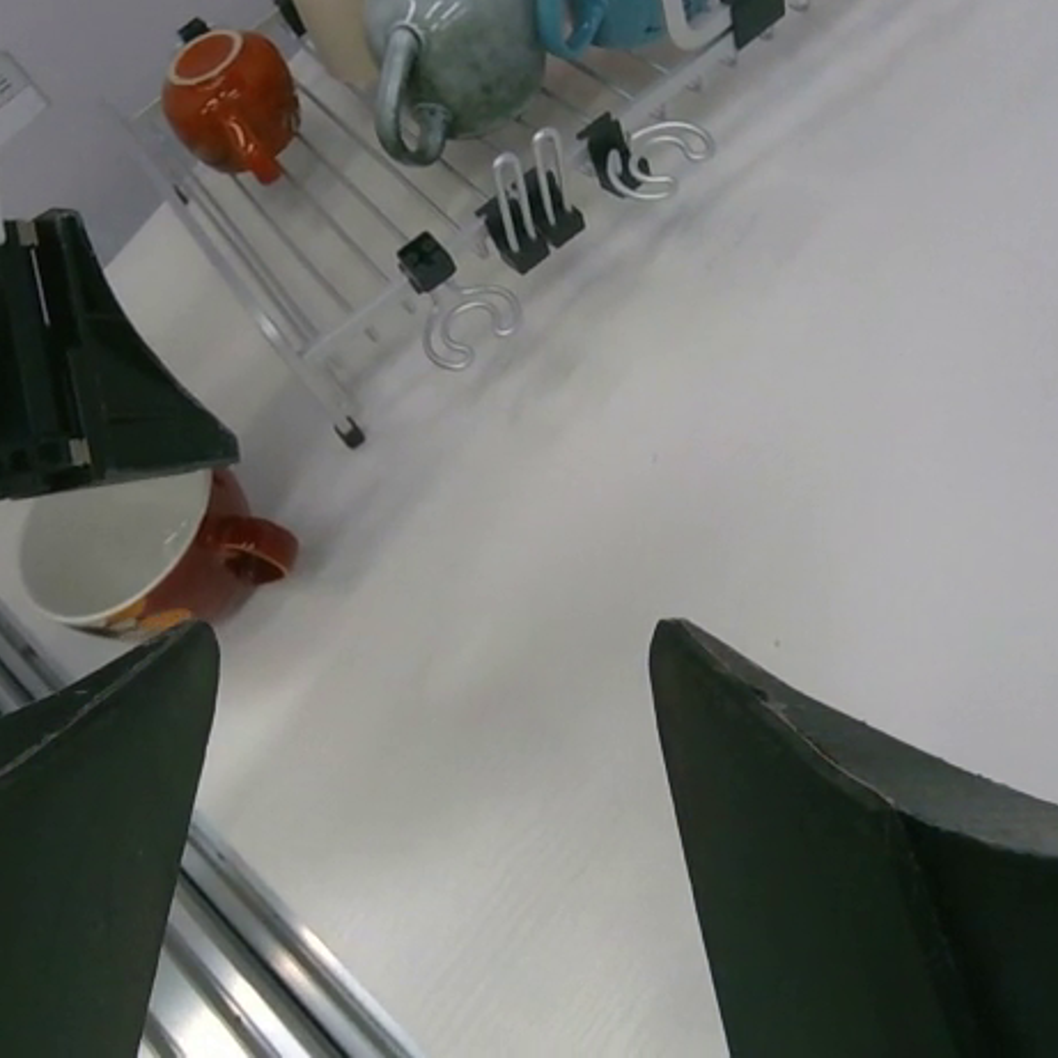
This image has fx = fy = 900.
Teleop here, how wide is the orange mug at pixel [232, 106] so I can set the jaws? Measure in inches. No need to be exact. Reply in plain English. Width-wise, the orange mug at pixel [232, 106] comes in at 3in.
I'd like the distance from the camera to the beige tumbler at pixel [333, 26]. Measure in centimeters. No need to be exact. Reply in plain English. From where the picture was taken, the beige tumbler at pixel [333, 26] is about 54cm away.
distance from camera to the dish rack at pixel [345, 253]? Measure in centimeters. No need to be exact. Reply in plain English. Looking through the camera, the dish rack at pixel [345, 253] is about 57cm away.
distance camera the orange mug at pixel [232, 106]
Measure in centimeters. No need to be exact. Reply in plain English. The camera is separated from the orange mug at pixel [232, 106] by 53cm.
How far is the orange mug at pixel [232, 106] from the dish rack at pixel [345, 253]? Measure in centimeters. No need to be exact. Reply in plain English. Measured point to point, the orange mug at pixel [232, 106] and the dish rack at pixel [345, 253] are 11cm apart.
